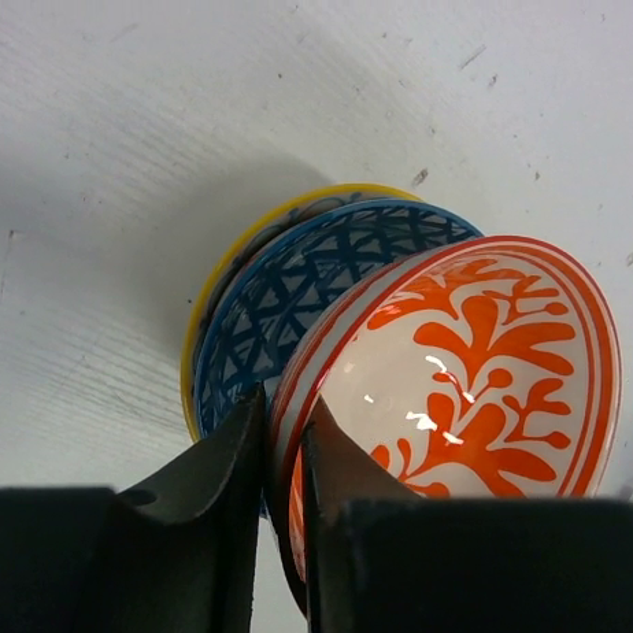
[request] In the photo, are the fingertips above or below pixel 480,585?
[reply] In the photo, the fingertips are above pixel 480,585.
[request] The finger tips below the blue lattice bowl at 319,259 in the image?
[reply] Yes.
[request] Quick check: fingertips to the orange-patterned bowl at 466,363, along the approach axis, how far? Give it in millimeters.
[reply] 31 mm ahead.
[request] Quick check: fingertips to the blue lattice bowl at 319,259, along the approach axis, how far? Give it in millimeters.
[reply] 40 mm ahead.
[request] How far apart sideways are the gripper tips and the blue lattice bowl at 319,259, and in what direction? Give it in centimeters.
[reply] Just about 1.2 cm to the right.
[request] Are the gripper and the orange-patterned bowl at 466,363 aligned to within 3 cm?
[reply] no
